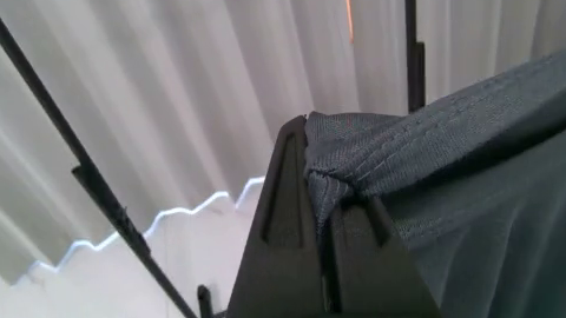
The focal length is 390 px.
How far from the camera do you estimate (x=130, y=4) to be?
44.78 inches

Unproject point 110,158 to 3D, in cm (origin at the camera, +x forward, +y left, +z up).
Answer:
(141.3, 64.3, 0.2)

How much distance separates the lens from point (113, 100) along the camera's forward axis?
4.263 feet

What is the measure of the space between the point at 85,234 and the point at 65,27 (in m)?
0.863

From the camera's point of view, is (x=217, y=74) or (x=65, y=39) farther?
(x=217, y=74)

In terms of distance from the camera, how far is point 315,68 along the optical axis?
1.424 metres

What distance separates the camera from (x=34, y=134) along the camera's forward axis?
4.212 feet

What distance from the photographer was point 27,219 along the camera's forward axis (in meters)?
1.443

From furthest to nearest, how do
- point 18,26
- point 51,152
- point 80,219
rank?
point 80,219
point 51,152
point 18,26

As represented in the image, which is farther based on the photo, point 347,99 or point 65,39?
point 347,99

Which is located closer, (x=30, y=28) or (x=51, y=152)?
(x=30, y=28)

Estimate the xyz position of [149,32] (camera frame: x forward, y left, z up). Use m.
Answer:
(1.198, 0.428, 0.407)

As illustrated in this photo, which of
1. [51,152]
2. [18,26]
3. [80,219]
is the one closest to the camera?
[18,26]

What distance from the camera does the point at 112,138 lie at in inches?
54.48

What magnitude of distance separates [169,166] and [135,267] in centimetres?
40.7

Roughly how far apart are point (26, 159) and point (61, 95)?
0.954ft

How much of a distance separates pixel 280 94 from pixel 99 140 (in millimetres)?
685

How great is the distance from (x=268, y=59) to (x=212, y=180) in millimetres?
568

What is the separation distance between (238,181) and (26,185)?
0.796m

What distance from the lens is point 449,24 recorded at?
143.9 cm

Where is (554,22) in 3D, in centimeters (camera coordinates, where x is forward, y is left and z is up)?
(160.3, -116.0, 58.1)

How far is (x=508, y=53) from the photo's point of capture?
1.618 meters

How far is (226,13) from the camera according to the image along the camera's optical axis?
1233mm
